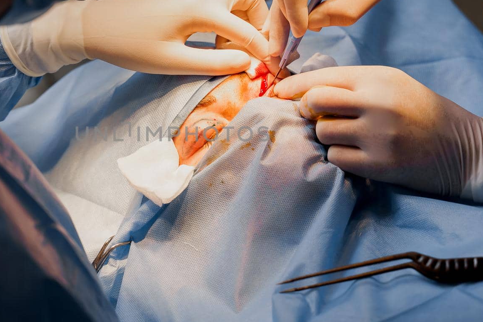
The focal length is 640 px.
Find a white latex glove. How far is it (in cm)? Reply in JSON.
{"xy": [146, 30], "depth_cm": 54.9}
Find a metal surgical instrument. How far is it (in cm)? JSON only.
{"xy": [314, 3], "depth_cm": 52.0}
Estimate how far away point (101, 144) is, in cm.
60.5
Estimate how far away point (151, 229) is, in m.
0.52
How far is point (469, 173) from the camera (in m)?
0.51
